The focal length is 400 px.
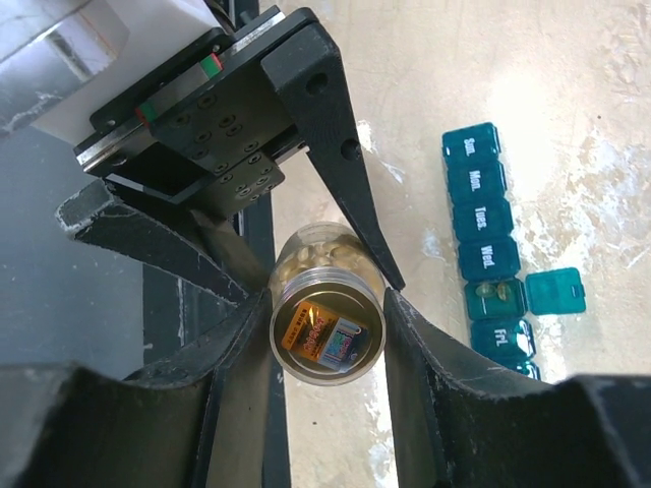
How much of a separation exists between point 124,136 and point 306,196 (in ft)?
0.809

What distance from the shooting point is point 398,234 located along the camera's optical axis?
1.088 ft

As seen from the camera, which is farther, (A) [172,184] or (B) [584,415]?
(A) [172,184]

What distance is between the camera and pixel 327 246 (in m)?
0.166

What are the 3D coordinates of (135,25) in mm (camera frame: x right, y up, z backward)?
(-50, 57, -100)

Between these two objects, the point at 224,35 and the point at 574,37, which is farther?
the point at 574,37

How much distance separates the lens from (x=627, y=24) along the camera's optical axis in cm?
29.1

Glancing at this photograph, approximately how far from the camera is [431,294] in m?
0.316

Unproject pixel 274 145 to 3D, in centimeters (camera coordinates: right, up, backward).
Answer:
(-2.5, 4.4, -17.0)

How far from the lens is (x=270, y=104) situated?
138mm

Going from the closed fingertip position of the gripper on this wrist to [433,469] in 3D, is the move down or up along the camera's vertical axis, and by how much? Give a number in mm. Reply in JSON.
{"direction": "down", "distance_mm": 23}

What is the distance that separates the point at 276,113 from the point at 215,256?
5.9cm

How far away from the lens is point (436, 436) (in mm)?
72

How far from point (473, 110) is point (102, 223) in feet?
0.960

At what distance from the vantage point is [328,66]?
11.4 cm

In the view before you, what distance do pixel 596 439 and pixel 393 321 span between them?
0.085 m

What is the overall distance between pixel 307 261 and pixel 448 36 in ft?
0.928

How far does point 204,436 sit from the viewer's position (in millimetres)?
64

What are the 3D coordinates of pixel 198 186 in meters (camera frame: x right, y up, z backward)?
(-0.055, 0.026, -0.162)

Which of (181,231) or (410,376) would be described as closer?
(410,376)

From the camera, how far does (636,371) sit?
3.4 cm

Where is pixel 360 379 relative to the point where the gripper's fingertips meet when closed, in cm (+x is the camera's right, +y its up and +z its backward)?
(2.4, -8.8, -17.8)

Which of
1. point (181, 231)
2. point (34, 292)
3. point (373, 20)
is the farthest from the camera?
point (34, 292)

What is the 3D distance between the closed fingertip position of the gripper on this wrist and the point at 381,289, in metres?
0.022

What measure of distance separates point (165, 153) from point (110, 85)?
1.16 inches

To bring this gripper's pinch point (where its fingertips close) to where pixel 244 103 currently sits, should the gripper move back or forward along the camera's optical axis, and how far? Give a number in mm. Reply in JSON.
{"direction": "back", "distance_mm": 20}

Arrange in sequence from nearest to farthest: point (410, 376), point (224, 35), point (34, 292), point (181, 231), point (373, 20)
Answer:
point (410, 376)
point (224, 35)
point (181, 231)
point (373, 20)
point (34, 292)
